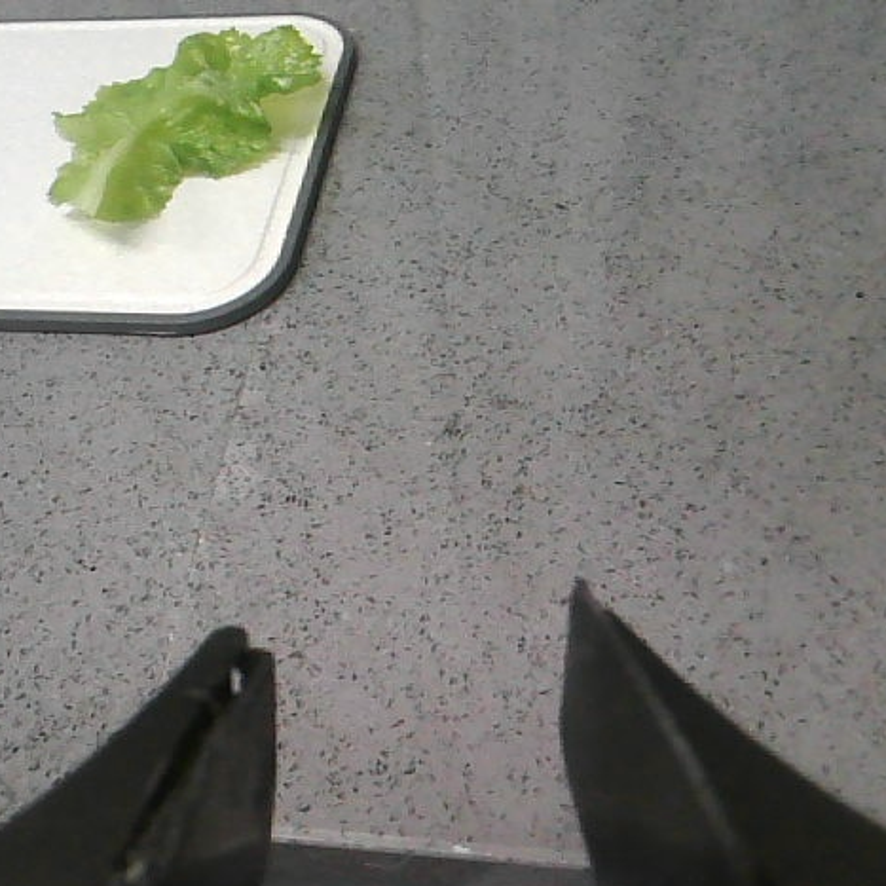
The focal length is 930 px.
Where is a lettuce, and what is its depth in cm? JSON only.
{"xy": [184, 118], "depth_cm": 44.5}
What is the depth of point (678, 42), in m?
0.48
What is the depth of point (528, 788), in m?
0.26
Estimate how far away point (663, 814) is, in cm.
7.8
